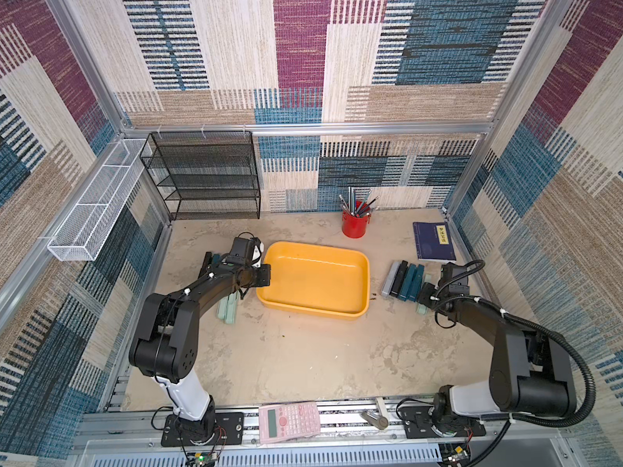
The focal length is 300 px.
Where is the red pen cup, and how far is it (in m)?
(353, 226), 1.115 m
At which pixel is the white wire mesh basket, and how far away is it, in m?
(82, 231), 0.722 m
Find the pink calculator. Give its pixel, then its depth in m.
(283, 420), 0.751 m
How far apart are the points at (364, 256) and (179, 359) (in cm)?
69.0
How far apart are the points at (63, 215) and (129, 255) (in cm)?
32.2
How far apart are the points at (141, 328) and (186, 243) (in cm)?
69.1
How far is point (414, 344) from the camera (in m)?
0.886
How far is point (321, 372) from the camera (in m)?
0.838
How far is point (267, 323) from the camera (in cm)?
93.3
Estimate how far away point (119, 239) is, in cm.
94.2
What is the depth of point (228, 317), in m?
0.917
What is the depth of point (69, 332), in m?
0.733
